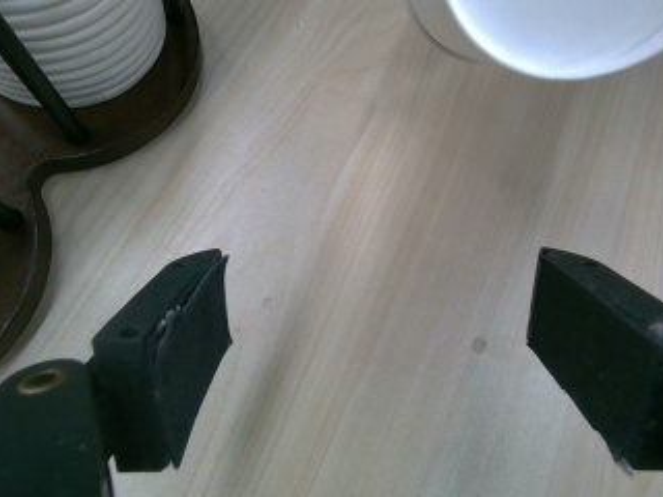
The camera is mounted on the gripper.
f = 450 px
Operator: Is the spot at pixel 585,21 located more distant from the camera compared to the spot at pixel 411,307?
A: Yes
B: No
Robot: B
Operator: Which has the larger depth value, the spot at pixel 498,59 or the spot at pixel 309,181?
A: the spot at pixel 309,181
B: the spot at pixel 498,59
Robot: A
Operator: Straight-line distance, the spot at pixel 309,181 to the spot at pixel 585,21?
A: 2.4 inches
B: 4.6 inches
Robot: B
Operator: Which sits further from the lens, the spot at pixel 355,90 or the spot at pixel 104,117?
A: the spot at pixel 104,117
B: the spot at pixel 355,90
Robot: B
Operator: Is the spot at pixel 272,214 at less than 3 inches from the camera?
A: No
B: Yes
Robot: A
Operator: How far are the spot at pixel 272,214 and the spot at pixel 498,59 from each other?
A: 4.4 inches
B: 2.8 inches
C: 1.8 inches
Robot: A
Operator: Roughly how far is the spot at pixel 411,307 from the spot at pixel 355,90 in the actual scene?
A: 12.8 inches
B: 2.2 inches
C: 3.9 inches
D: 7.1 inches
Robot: C
